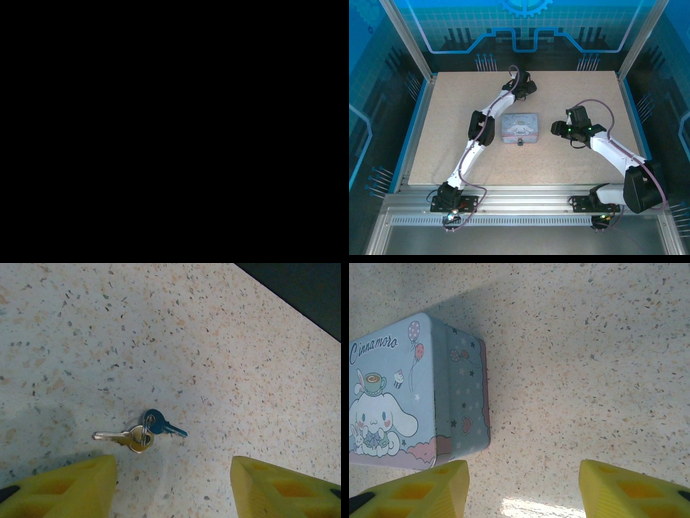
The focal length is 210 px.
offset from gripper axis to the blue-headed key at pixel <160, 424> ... 0.7 centimeters to the left; 0.5 centimeters up.
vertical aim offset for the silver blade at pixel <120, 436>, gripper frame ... 0.6 centimeters up.
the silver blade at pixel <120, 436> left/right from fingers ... 2.6 centimeters to the left.
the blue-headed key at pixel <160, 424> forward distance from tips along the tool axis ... 2.5 centimeters.
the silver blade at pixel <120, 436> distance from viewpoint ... 10.3 centimeters.
